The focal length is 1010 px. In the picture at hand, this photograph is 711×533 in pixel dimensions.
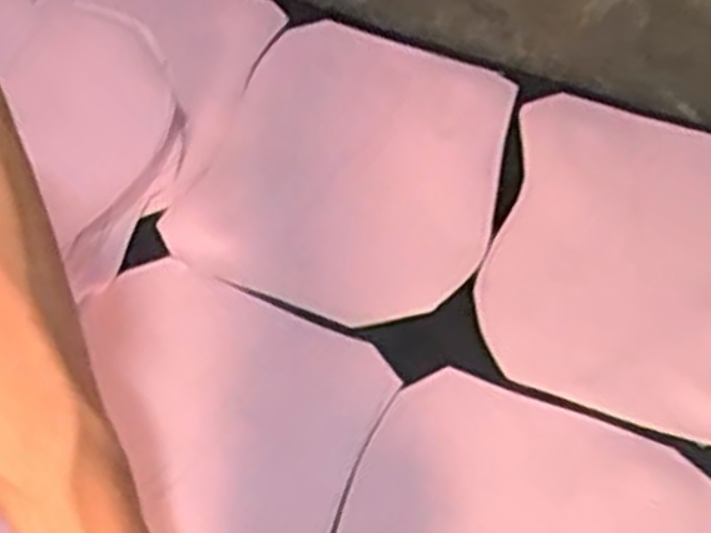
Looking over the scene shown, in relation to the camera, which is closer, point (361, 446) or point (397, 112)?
point (361, 446)

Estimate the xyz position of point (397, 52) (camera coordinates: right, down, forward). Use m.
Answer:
(0.030, -0.158, 0.778)

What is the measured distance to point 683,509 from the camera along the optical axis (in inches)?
20.61

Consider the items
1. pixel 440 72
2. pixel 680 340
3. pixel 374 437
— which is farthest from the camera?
pixel 440 72

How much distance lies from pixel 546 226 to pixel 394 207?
0.103 m

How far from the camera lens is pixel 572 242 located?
2.192ft

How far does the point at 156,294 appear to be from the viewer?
59.3 centimetres

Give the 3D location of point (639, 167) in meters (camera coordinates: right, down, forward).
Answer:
(0.197, -0.068, 0.732)

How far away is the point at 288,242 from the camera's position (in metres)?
0.630

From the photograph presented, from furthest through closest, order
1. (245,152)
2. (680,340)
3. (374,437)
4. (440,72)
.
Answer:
1. (440,72)
2. (245,152)
3. (680,340)
4. (374,437)

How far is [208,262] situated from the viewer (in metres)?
0.613

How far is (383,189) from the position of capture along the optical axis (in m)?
0.678

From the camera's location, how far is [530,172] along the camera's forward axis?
2.349 ft

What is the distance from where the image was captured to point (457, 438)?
1.786ft

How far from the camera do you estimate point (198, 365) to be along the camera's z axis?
0.566m

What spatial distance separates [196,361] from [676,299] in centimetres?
29.6

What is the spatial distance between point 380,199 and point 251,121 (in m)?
0.111

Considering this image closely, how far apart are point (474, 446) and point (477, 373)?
5.2cm

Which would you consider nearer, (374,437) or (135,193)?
(374,437)

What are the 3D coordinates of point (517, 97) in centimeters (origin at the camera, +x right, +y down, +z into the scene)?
(11.4, -12.0, 74.8)

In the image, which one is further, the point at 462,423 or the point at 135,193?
the point at 135,193

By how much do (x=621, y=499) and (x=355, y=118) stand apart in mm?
336

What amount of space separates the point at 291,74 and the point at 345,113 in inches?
2.27
